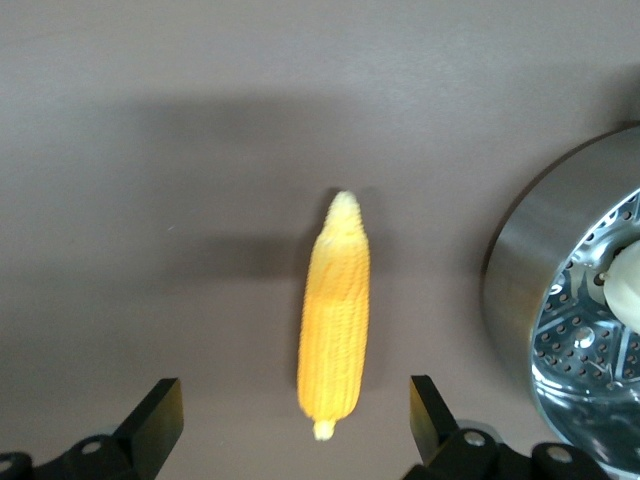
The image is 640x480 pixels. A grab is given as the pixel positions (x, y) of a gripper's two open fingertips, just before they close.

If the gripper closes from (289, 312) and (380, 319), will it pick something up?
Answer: Yes

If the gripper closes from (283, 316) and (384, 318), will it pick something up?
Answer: Yes

